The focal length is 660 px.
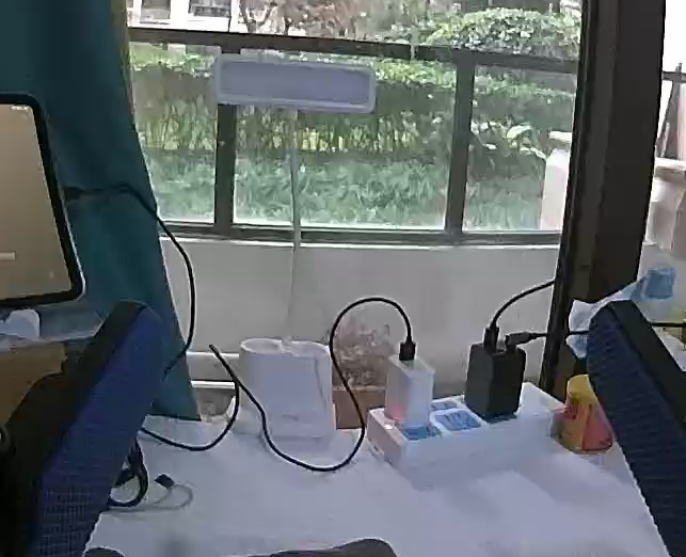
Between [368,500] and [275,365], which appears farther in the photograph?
[275,365]

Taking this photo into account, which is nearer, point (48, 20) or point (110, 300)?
point (48, 20)

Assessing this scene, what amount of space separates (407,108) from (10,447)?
614mm

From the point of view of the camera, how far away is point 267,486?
20.61 inches

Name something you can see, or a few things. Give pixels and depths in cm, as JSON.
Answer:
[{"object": "counter", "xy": [554, 510], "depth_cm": 50.3}, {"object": "power strip", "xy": [459, 424], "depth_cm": 59.3}]

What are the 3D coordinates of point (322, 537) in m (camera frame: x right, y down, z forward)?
(-0.016, 0.195, 0.466)

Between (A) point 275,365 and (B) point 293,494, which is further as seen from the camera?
(A) point 275,365

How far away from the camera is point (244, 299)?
26.81 inches

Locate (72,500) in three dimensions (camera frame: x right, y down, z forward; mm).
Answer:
(-37, 33, 83)

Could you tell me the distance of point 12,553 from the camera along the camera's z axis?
0.07 meters

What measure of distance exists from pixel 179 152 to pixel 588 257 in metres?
0.43

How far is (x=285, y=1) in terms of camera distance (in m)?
0.59

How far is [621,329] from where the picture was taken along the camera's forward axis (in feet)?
0.34

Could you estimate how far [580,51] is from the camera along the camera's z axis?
25.06 inches

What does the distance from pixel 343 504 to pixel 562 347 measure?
0.33 m

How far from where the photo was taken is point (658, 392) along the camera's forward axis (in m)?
0.09

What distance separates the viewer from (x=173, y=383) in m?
0.59

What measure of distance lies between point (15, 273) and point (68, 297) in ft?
0.14
